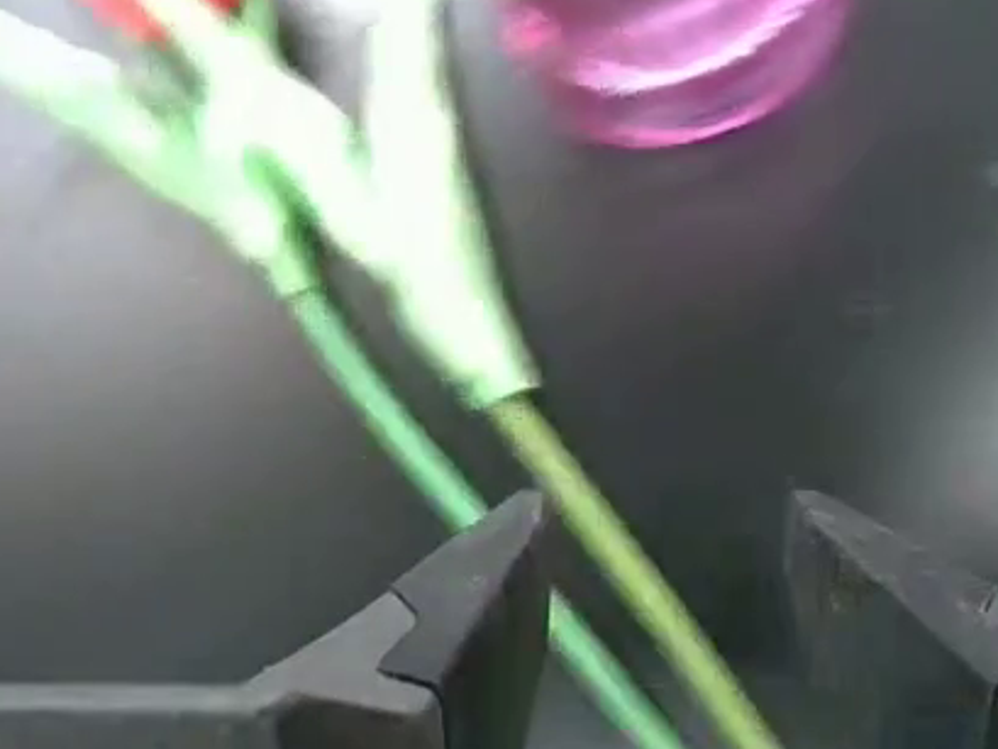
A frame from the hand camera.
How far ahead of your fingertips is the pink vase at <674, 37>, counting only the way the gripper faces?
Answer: 43 millimeters
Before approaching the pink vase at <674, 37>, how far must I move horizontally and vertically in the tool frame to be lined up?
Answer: 1 millimeter right / 66 millimeters up
